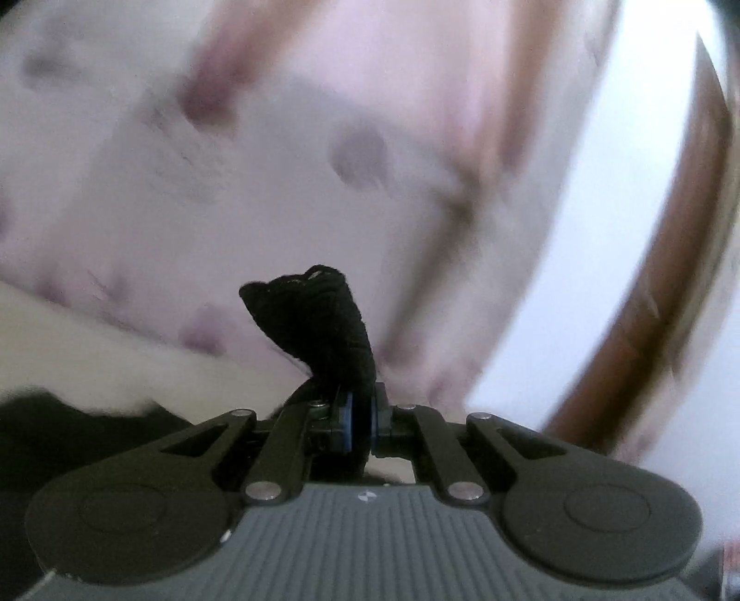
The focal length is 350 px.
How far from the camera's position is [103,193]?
1.079ft

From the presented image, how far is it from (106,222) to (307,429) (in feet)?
1.42

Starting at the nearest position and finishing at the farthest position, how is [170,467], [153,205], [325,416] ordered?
1. [170,467]
2. [325,416]
3. [153,205]

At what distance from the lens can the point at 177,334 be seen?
446 mm

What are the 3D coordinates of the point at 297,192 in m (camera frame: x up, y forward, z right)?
(0.138, 0.414, -0.084)

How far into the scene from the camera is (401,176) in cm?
44.5

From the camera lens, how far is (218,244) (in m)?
0.41

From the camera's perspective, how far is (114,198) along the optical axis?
0.34 meters

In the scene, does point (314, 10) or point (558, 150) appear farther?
point (558, 150)

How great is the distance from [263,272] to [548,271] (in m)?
0.53

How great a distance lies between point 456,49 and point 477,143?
5.73 inches

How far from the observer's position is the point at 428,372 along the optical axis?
0.60m

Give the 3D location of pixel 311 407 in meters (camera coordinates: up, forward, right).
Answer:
(-0.029, 0.094, -0.015)

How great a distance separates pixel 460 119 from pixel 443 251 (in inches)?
7.72

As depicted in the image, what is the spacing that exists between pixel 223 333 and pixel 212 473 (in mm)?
444

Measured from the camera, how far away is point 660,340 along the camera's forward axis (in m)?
0.93

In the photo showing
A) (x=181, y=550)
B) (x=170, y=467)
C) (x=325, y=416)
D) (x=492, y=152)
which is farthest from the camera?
(x=492, y=152)

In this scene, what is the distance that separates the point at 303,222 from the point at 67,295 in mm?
372

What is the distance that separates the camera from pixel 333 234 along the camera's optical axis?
45.6cm

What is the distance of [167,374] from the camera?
39.4cm

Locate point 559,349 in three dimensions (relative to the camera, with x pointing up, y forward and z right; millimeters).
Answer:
(-113, 753, 476)
